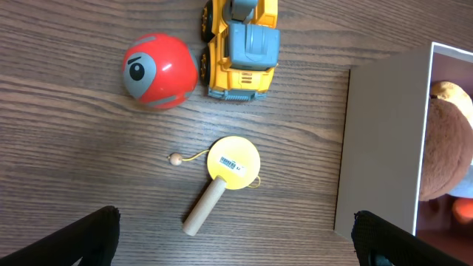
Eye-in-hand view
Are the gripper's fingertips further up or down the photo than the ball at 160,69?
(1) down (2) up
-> 1
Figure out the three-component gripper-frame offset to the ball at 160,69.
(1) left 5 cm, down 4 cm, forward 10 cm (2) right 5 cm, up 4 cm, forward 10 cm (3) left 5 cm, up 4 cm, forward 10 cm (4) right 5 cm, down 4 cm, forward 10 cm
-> 3
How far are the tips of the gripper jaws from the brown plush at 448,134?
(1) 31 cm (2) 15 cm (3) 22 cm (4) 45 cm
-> 3
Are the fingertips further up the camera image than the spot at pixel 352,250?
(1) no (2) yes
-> 2
